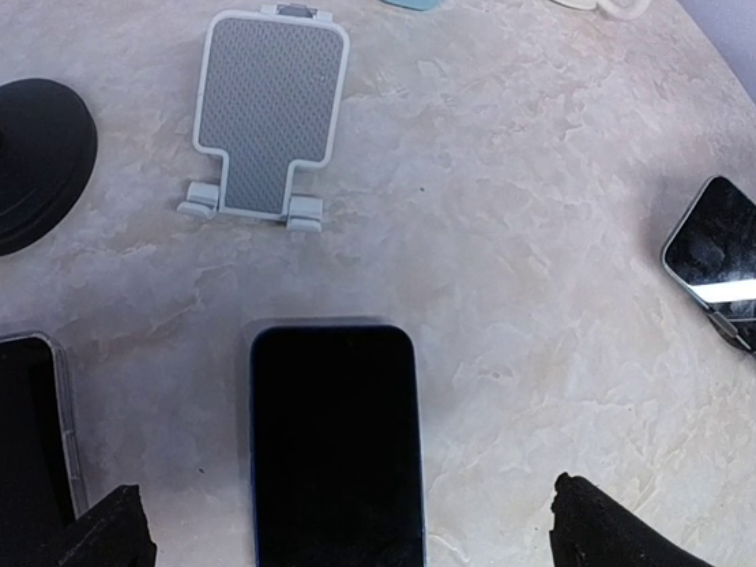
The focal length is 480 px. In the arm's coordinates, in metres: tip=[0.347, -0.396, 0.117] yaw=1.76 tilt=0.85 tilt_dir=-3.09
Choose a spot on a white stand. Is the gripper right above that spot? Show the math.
White stand: pixel (271, 111)
Going straight down, the gripper lands at: (314, 490)
Gap right in the image ≈ -0.022 m
Gap up in the image ≈ 0.159 m
Image right, in the arm's axes = (cos(yaw), sin(yaw)) = (cos(1.76), sin(1.76)) = (-0.188, 0.982)
Image up, in the arm's axes = (-sin(yaw), cos(yaw)) = (-0.982, -0.188)
Move = gap right × image right + gap up × image up = -0.022 × (-0.188, 0.982) + 0.159 × (-0.982, -0.188) = (-0.152, -0.051) m
Target = tip + move = (0.347, -0.396) + (-0.152, -0.051) = (0.195, -0.447) m
Length of the move = √((-0.152)² + (-0.051)²) = 0.160 m
Lined up (within 0.02 m)? 0.160 ≥ 0.02, so no
